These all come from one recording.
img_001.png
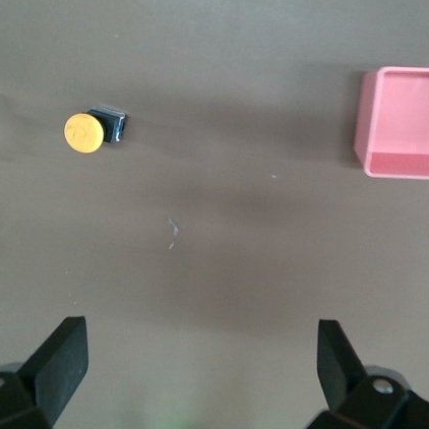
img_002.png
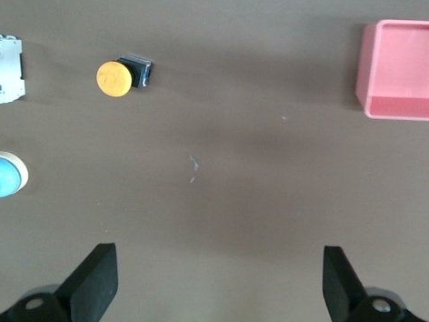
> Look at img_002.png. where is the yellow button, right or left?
Left.
